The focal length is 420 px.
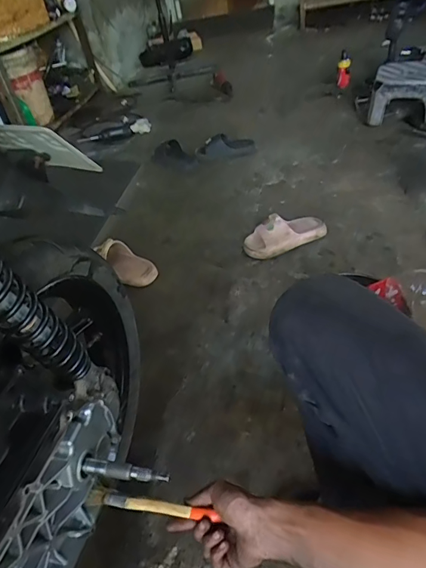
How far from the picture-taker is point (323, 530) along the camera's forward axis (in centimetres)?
40.9

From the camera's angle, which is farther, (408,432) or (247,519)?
(247,519)

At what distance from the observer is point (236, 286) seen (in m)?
1.146

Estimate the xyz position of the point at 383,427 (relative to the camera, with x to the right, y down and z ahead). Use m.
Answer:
(0.163, 0.137, 0.405)

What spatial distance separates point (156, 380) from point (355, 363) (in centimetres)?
60.3

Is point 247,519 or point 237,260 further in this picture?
point 237,260

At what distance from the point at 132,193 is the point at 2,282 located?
1237 millimetres

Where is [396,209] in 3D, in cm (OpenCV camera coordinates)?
(55.0, -22.3, 127.0)

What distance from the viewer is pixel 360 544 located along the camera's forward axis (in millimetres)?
384

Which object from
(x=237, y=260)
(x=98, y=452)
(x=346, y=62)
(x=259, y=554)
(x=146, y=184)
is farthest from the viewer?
(x=346, y=62)

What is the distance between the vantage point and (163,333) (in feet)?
3.468

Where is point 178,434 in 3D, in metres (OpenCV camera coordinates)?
(-0.068, 0.300, 0.843)

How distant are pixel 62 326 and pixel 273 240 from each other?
31.78 inches

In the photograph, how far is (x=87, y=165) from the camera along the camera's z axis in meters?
0.499

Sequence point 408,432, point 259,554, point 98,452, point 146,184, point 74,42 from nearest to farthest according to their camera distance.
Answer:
point 408,432 < point 259,554 < point 98,452 < point 146,184 < point 74,42

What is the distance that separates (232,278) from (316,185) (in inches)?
21.50

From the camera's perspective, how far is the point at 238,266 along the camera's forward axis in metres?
1.196

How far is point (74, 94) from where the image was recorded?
7.450 feet

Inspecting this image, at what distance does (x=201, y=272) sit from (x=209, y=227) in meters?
0.274

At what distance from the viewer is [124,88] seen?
2.415 meters

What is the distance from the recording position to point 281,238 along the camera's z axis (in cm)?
119.5

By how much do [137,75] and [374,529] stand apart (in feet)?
8.780

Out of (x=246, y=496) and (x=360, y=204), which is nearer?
(x=246, y=496)
